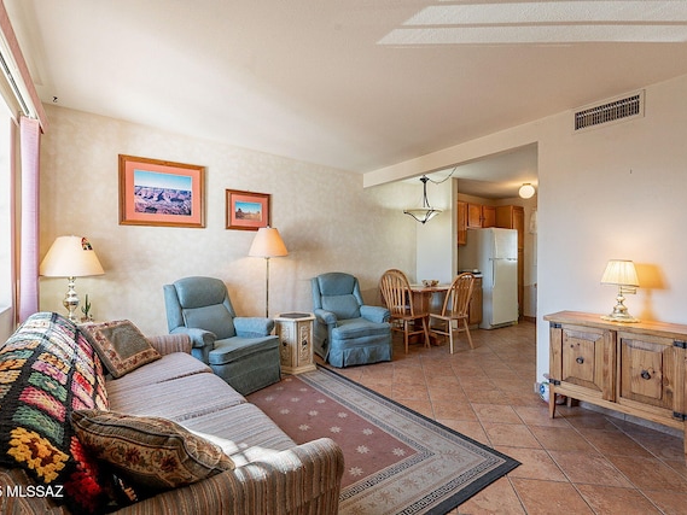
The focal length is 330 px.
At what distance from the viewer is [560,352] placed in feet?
7.87

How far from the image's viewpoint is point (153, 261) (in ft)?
10.4

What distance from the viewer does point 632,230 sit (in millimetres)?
2381

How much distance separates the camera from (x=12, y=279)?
230cm

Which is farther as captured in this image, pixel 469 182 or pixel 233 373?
pixel 469 182

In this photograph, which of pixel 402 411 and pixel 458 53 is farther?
pixel 402 411

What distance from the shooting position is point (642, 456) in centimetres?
196

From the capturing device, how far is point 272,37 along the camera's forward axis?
181 cm

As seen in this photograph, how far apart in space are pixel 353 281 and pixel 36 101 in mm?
3319

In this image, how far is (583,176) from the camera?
8.56 feet

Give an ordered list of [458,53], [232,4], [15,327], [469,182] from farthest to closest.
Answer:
[469,182] → [15,327] → [458,53] → [232,4]

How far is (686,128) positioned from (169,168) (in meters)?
4.11

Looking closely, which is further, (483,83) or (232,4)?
(483,83)

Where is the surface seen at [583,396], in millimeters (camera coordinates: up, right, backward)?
(-958, 1658, -2280)

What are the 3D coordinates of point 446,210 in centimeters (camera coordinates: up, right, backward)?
(74, 161, -518)

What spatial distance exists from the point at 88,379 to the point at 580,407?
10.7ft

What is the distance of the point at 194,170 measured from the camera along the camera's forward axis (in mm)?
3389

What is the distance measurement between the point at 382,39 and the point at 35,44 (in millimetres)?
1962

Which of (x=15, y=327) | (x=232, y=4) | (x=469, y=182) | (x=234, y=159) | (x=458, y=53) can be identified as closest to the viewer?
(x=232, y=4)

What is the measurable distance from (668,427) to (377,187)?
12.7 ft

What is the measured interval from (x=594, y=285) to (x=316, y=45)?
8.58 feet

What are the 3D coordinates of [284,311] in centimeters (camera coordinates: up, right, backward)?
(-66, -72, -404)

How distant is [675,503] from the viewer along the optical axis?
5.20 ft
